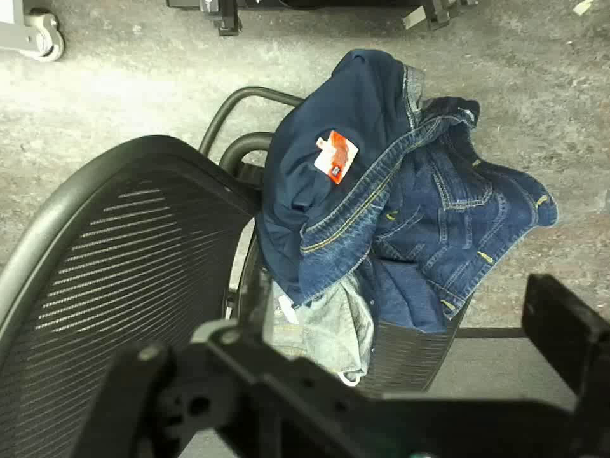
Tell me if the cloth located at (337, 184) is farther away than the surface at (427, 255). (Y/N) N
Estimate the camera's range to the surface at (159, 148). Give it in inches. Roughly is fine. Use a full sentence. The surface at (159, 148) sits 15 inches from the camera.
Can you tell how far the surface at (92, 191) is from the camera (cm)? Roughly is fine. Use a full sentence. The surface at (92, 191) is at a depth of 33 centimeters.
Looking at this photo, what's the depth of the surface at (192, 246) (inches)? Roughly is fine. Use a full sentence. Relative to the camera, the surface at (192, 246) sits at a depth of 21 inches.
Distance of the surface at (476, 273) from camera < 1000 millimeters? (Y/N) Y
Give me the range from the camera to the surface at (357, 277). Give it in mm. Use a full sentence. The camera sees the surface at (357, 277) at a depth of 769 millimeters.
